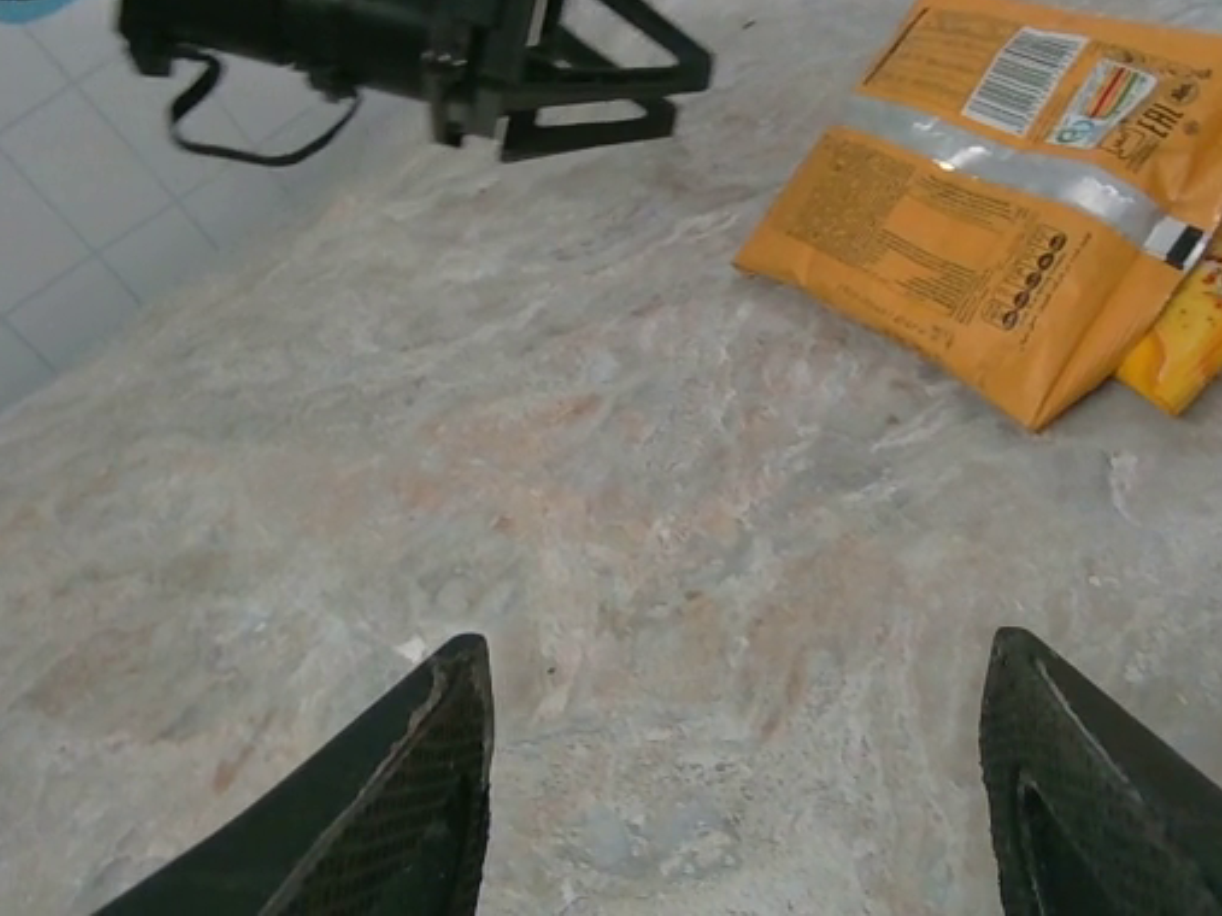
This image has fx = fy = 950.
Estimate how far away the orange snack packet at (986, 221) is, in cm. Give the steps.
Real span ≈ 14.4 cm
Edges: (917, 348), (1098, 18)
Apparent span = √((1098 − 917)² + (348 − 18)²) = 376 px
Distance from the camera = focal length × real span ÷ apparent span = 950 × 14.4 ÷ 376 = 36.4 cm
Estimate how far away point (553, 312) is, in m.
0.462
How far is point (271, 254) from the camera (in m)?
0.626
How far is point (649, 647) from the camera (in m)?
0.302
